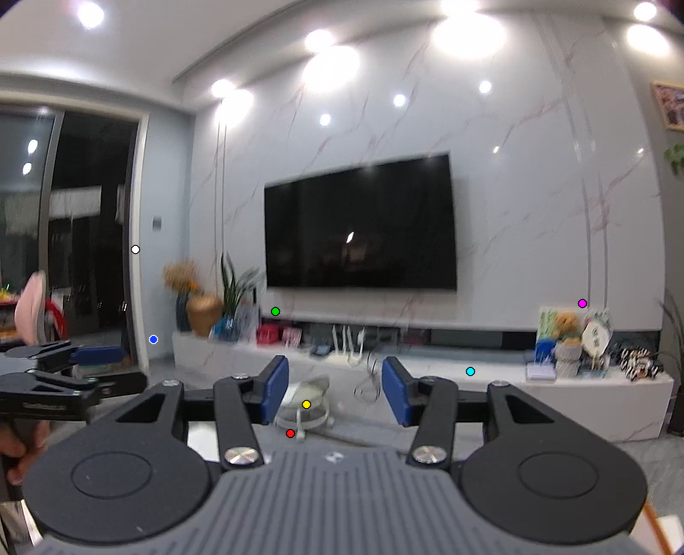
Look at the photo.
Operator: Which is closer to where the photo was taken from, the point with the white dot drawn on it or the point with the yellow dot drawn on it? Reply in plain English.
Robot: Should be the point with the yellow dot drawn on it.
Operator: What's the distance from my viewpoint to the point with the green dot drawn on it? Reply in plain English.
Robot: Close to 2.24 m.
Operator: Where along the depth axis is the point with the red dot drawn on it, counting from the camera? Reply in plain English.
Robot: The point with the red dot drawn on it sits about 1.50 m away.
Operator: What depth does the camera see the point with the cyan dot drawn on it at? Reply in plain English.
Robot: The depth is 1.45 m.
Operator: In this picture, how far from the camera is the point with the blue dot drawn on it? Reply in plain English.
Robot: Close to 2.58 m.
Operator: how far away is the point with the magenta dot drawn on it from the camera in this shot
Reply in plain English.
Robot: Approximately 1.26 m.
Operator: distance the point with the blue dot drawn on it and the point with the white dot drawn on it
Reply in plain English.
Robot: It comes to 0.84 m.
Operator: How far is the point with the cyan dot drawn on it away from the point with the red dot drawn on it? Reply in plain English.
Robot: Roughly 0.96 m.
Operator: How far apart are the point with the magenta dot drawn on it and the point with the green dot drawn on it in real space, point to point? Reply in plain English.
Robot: About 1.93 m apart.
